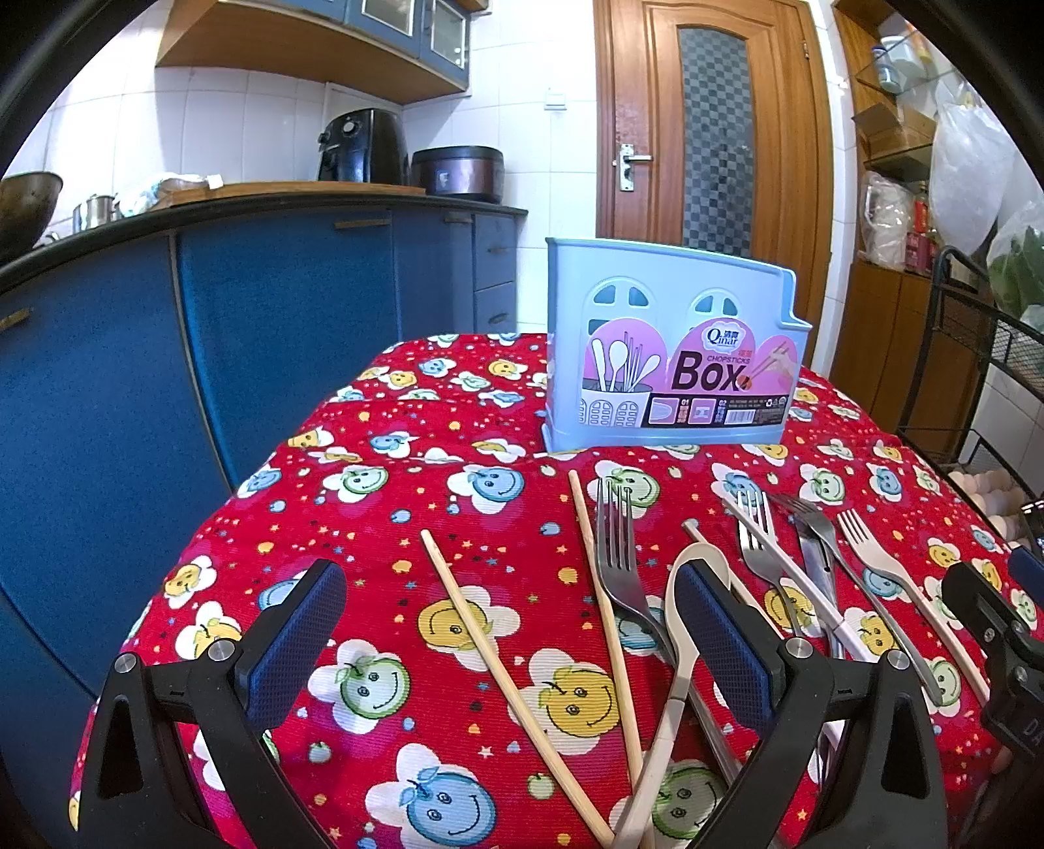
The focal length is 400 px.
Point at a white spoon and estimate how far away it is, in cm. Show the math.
Position in the image: (596, 343)
Endpoints: (595, 338), (606, 390)
Apparent span = √((606 − 595)² + (390 − 338)²) = 53 px
Physical span ≈ 3.2 cm
Distance from the camera = focal length × physical span ÷ apparent span = 400 × 3.2 ÷ 53 = 24.2 cm
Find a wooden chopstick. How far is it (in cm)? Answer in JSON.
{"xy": [534, 732], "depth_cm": 10.5}
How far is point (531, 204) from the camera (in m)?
1.278
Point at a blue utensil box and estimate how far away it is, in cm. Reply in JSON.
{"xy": [669, 346], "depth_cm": 21.9}
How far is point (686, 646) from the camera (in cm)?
12.5
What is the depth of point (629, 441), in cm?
25.2
